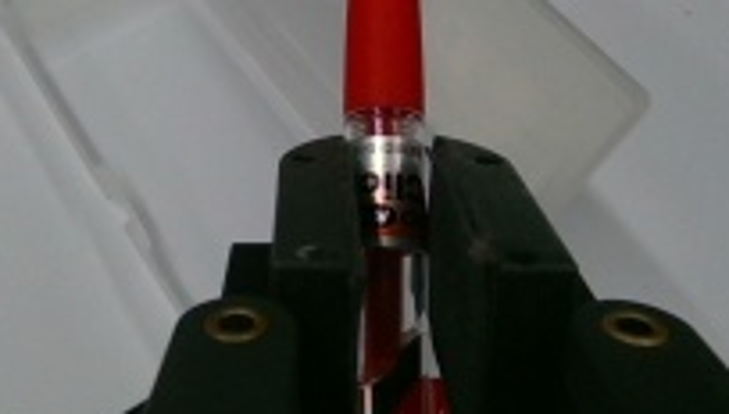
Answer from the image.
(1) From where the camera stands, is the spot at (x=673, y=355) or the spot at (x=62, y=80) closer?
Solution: the spot at (x=673, y=355)
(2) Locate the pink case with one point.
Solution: I can't see the pink case here.
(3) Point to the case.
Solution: (x=144, y=51)
